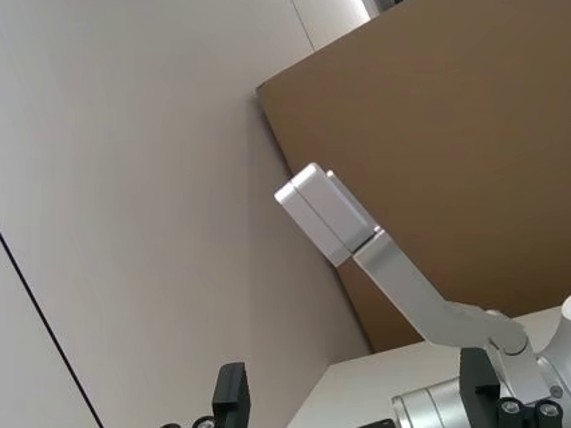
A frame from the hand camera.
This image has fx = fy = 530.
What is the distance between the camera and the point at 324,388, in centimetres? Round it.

85 centimetres

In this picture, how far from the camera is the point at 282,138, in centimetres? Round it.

98 centimetres

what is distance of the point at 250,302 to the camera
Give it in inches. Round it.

32 inches

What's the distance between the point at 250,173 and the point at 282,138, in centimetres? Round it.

10 centimetres

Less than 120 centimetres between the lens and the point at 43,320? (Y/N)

Y

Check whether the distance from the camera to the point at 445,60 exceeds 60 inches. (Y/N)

N

